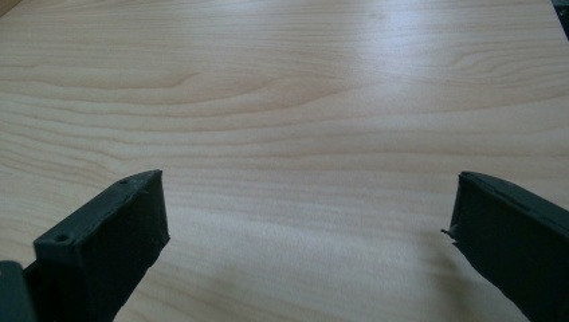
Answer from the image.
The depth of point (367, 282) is 10.1 centimeters.
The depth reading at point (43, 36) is 24.1 centimeters.
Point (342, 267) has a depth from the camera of 10.5 centimeters.
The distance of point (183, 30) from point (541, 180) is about 22.5 centimeters.
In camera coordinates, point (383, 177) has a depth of 12.3 centimeters.
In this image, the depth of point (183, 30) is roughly 21.2 centimeters.
